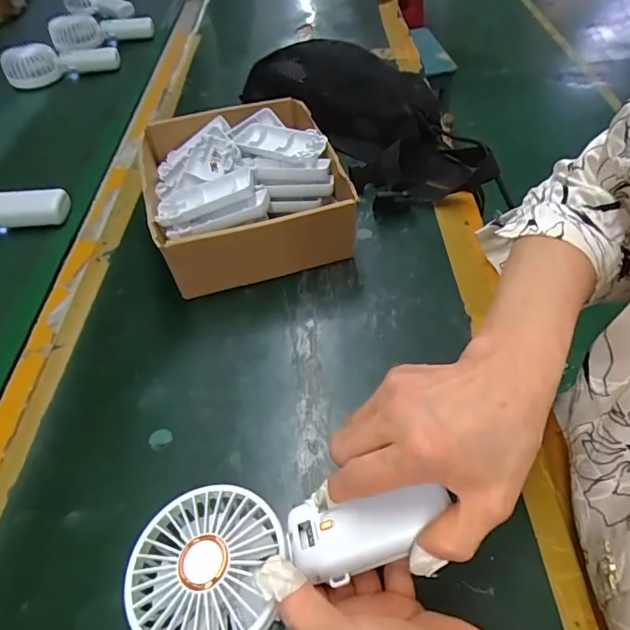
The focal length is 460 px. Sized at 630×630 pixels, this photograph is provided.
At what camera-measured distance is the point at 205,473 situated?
0.32 meters

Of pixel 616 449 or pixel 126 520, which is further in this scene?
pixel 126 520

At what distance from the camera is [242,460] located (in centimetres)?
32.7

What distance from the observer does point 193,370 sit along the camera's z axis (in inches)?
14.92

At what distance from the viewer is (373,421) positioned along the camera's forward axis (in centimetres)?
23.8

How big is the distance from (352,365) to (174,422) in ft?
0.48

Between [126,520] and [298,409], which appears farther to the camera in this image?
[298,409]

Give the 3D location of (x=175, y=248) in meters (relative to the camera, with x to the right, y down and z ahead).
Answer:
(-0.116, -0.055, 0.379)

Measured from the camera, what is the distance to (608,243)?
29.9 centimetres

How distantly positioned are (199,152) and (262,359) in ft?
0.74

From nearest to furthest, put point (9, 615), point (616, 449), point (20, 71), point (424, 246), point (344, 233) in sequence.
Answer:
1. point (616, 449)
2. point (9, 615)
3. point (344, 233)
4. point (424, 246)
5. point (20, 71)

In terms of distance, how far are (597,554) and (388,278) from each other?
0.870ft

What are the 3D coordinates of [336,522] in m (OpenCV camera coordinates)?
(0.012, 0.114, 0.251)

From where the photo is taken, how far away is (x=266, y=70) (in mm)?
627

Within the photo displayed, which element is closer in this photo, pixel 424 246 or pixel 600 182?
pixel 600 182

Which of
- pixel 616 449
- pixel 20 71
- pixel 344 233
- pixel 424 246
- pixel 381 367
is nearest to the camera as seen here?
pixel 616 449

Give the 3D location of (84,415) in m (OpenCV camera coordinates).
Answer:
(-0.179, 0.078, 0.355)

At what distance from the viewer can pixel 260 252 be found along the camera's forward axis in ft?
1.33

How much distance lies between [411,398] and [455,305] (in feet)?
0.67

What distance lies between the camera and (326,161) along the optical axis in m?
0.47

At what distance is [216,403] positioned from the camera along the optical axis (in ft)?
1.18

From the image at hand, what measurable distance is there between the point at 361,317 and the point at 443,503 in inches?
7.65

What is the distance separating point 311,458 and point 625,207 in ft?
0.89
